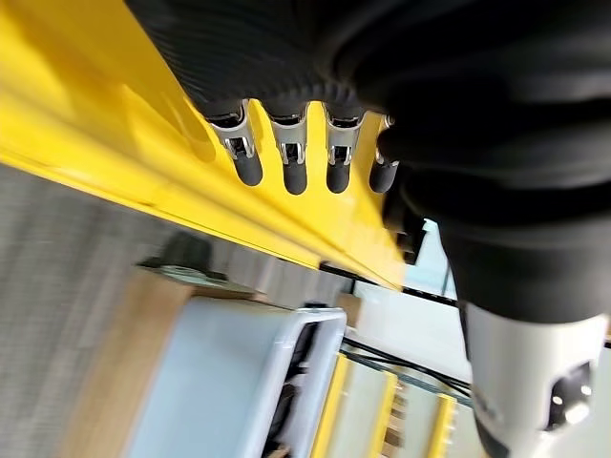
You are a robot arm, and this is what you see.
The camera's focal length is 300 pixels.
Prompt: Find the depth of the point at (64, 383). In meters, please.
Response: 0.646

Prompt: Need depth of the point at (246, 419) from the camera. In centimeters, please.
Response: 53.2

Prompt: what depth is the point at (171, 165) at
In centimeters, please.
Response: 14.3

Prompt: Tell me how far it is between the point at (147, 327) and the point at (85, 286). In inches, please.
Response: 6.1

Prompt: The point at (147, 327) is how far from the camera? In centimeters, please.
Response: 68.8

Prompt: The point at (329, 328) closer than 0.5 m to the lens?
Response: No.

